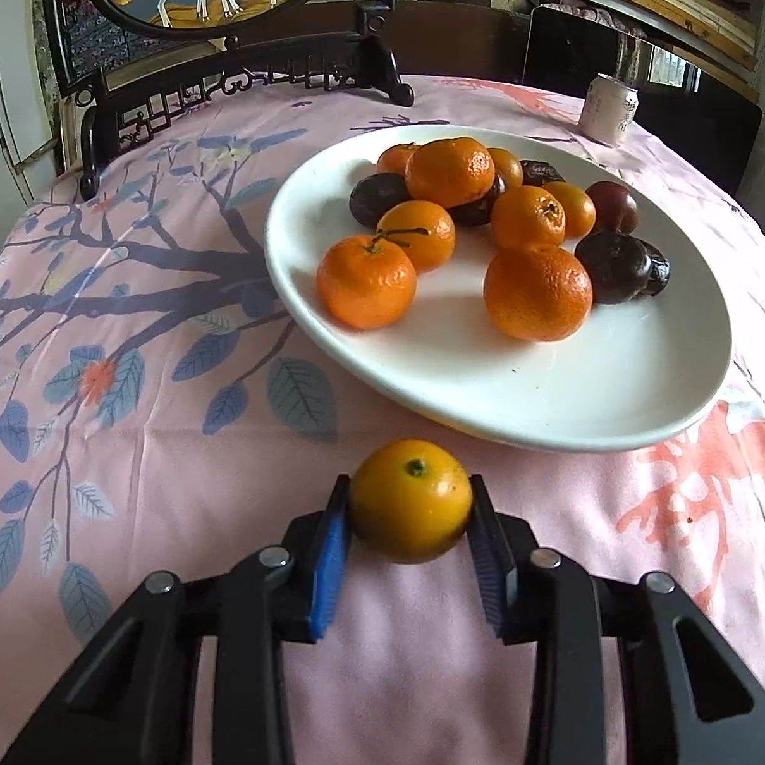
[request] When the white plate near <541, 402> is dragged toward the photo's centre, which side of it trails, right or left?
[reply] right
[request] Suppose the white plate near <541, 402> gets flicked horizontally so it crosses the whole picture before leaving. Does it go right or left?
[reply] left
